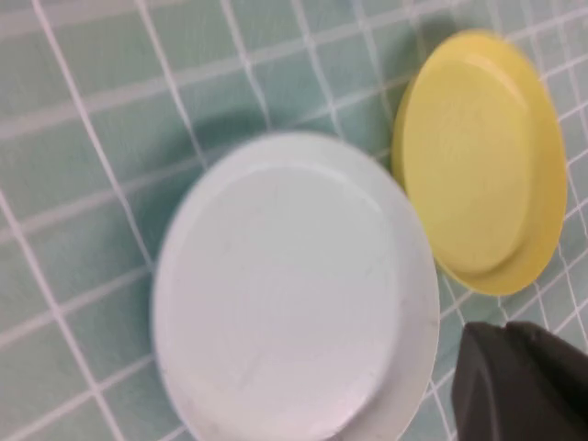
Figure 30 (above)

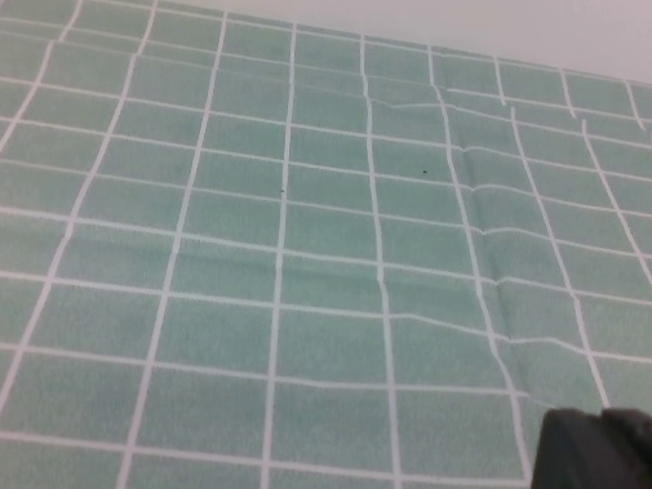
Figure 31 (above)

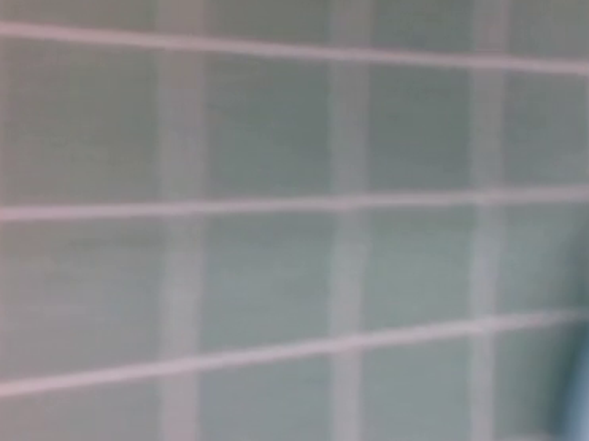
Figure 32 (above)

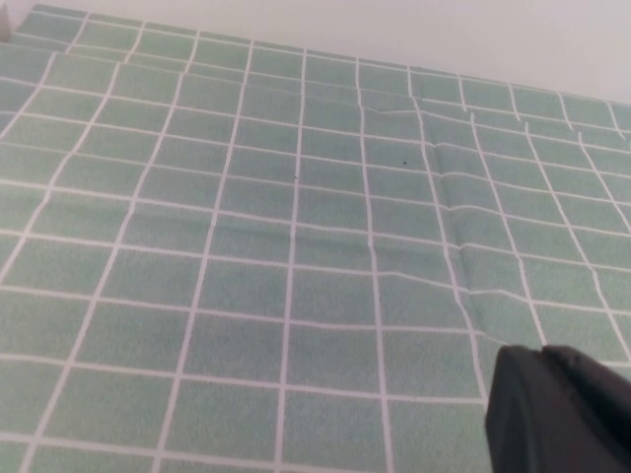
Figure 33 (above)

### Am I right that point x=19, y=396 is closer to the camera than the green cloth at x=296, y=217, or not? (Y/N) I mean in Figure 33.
Y

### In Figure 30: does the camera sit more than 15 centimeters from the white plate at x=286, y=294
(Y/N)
Y

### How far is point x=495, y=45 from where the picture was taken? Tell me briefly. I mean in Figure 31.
The camera sees point x=495, y=45 at a depth of 65.7 centimeters.

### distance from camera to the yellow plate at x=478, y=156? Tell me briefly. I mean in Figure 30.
In camera coordinates, the yellow plate at x=478, y=156 has a depth of 47.4 centimeters.

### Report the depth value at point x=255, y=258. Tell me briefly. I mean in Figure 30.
The depth of point x=255, y=258 is 33.8 centimeters.

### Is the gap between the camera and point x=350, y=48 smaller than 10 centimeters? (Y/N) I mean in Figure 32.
N

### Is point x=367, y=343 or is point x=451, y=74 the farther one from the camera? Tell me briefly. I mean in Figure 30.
Between point x=367, y=343 and point x=451, y=74, the more distant from the lens is point x=451, y=74.

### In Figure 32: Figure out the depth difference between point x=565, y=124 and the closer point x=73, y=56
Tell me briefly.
From the viewpoint, point x=565, y=124 is farther than point x=73, y=56 by approximately 6.4 centimeters.

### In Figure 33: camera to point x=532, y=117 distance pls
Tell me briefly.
Measured from the camera, point x=532, y=117 is 60.0 centimeters away.

